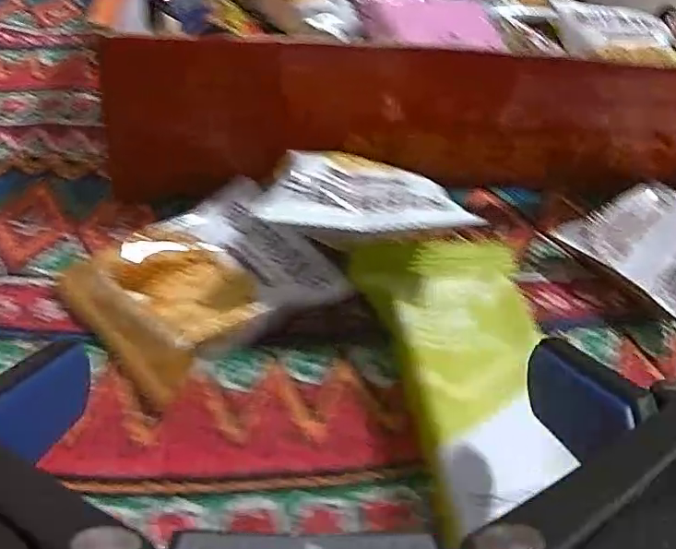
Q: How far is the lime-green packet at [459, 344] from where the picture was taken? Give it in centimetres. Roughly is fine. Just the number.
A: 20
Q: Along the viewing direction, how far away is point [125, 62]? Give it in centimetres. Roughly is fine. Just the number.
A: 21
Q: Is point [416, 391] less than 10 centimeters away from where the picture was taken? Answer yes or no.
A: no
